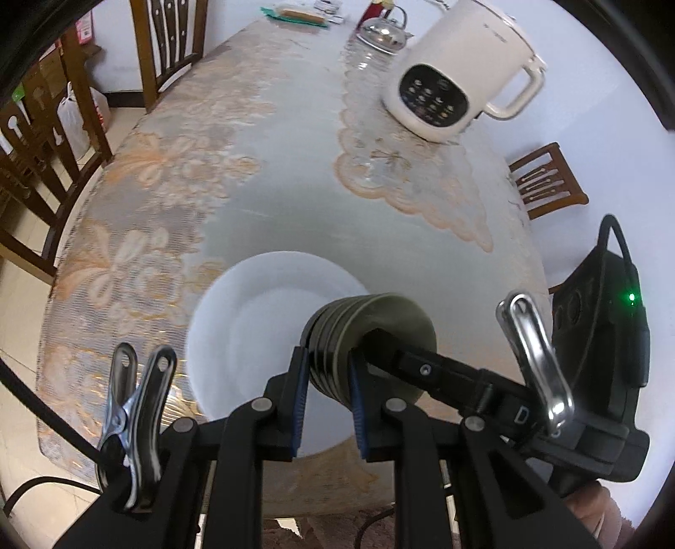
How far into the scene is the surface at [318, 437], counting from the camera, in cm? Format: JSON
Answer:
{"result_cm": 16.3}
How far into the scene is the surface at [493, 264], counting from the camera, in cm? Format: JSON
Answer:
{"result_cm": 35.8}
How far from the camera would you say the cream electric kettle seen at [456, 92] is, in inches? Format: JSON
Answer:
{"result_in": 10.6}
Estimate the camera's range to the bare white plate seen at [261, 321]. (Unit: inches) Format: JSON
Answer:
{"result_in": 7.1}
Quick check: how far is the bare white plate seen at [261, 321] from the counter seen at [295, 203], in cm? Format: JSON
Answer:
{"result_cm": 12.6}
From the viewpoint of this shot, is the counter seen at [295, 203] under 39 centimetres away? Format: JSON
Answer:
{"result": true}
